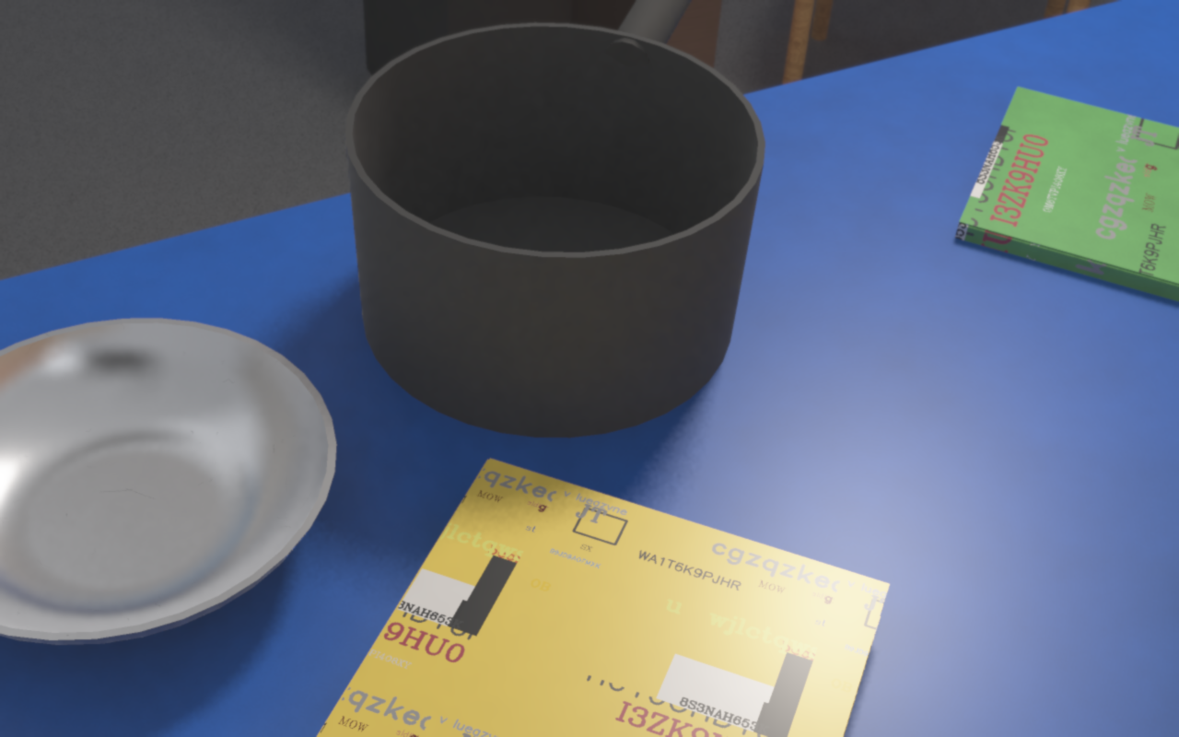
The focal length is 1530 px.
Depth to the pot at column 553, row 182, please.
[1] 14.6 inches [2] 3.7 inches [3] 7.4 inches [4] 29.0 inches
[4]

what depth is the surface at column 647, row 546 at
[1] 37.6 inches [2] 22.0 inches
[2]

The bowl at column 149, row 475 — depth?
[1] 39.4 inches [2] 8.2 inches [3] 23.3 inches [4] 13.8 inches
[3]

What's the distance to the surface at column 606, row 460 from the camera position?
[1] 14.8 inches [2] 24.3 inches
[2]

I wonder if the surface at column 1120, row 451 is further away from the camera than the surface at column 1016, row 163.
[1] Yes [2] No
[2]

Is the surface at column 373, row 122 out past 39 inches from the camera?
[1] No [2] Yes
[1]

How far off is the surface at column 128, row 426 from whoever took this picture?
[1] 24.0 inches [2] 49.3 inches [3] 11.7 inches
[1]

